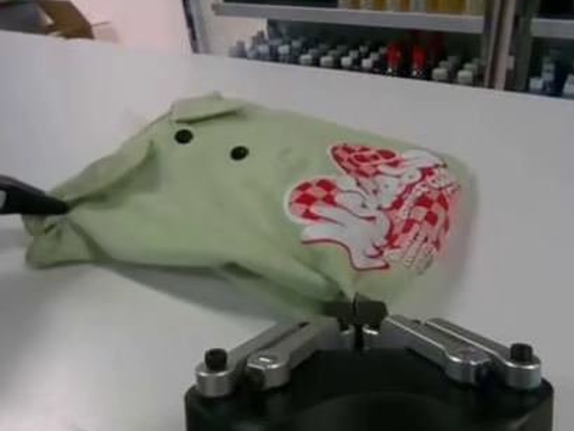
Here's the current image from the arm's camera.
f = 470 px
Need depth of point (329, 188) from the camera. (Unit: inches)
Approximately 11.8 in.
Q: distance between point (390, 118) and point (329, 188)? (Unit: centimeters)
21.2 cm or so.
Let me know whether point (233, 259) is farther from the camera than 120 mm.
Yes.
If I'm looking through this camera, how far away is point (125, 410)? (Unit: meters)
Roughly 0.236 m.
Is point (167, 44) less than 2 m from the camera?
No.
